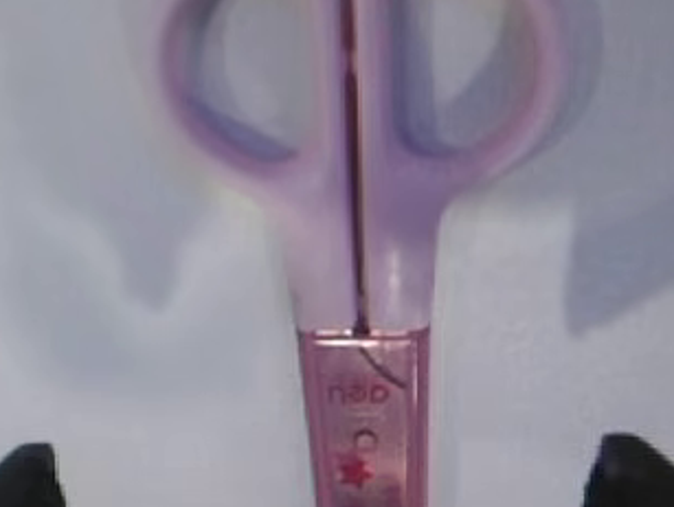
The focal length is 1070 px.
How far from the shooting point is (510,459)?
162 millimetres

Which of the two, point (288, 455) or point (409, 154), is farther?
point (288, 455)

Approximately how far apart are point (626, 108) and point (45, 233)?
83 millimetres

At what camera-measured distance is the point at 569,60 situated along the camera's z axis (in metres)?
0.138

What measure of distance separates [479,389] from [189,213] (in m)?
0.049

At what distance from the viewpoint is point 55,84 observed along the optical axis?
0.147m

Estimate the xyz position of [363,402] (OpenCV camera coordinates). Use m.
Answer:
(0.004, 0.021, 0.153)

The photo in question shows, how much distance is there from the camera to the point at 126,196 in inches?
5.99

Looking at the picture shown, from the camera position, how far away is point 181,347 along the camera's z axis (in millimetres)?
160

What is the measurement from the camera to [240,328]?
15.8cm

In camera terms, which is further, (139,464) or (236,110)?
(139,464)

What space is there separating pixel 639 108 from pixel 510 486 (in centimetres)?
6.0

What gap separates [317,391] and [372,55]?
0.159 ft

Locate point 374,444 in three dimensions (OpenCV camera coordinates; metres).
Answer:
(0.005, 0.028, 0.155)

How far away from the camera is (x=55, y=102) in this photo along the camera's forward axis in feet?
0.485

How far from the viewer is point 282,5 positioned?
0.458 feet

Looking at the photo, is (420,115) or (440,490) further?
(440,490)

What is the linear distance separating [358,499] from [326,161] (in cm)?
5.2

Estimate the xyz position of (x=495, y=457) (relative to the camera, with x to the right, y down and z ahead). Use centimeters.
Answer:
(2.4, 3.1, 16.2)

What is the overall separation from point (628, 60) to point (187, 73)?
0.189 feet

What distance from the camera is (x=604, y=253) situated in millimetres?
148
